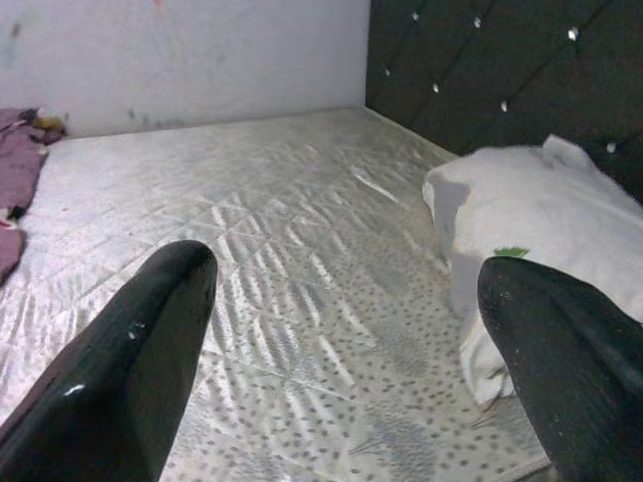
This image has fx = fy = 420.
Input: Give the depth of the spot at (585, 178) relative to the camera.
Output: roughly 69.3 cm
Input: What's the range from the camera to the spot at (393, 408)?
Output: roughly 51.4 cm
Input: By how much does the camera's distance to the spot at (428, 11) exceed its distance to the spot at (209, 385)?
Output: roughly 64.2 cm
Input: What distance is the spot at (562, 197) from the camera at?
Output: roughly 64.1 cm
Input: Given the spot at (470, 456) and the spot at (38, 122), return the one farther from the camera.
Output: the spot at (38, 122)
